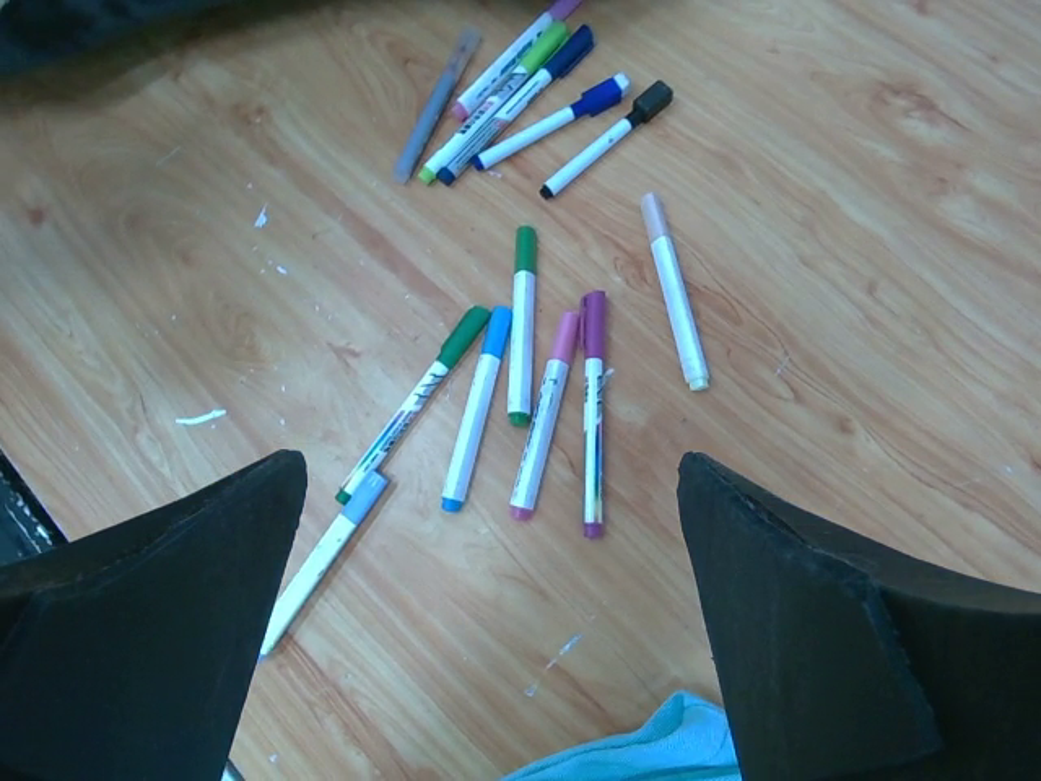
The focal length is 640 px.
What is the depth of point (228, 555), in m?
0.112
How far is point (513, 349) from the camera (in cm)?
37.3
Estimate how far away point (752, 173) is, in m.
0.388
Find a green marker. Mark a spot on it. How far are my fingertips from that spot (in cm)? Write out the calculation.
Where the fingertips would meet: at (488, 469), depth ~ 14.9 cm
Green marker: at (464, 334), depth ~ 37.7 cm
Forward = object depth - fingertip depth = 37.7 - 14.9 = 22.8 cm
Right of the fingertips ~ -2.4 cm
Down from the fingertips ~ -5.0 cm
Straight-line distance = sqrt(forward**2 + right**2 + down**2) = sqrt(22.8**2 + (-2.4)**2 + (-5.0)**2) = 23.5 cm
